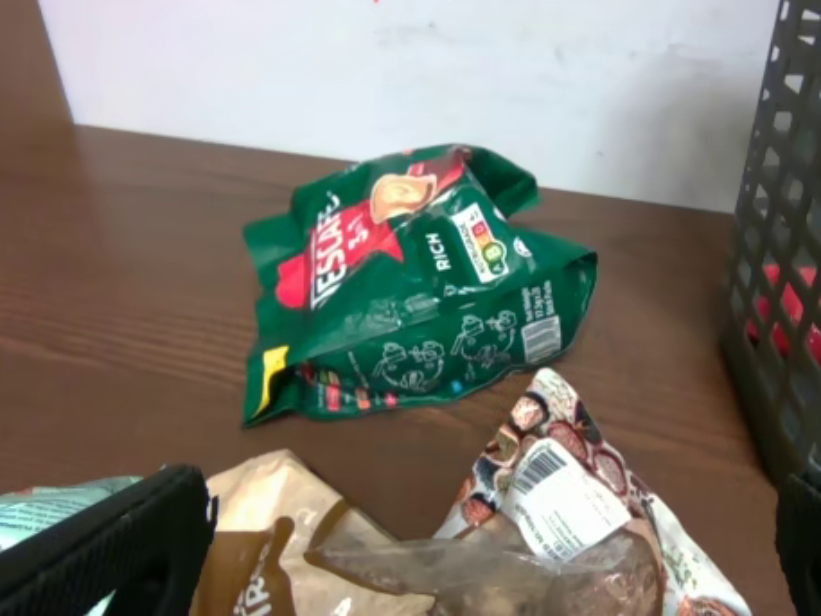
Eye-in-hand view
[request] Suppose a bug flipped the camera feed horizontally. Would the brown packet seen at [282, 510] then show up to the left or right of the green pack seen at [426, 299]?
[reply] Right
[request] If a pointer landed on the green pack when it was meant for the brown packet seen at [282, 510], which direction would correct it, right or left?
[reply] Left
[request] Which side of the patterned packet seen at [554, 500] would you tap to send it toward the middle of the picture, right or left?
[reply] Right
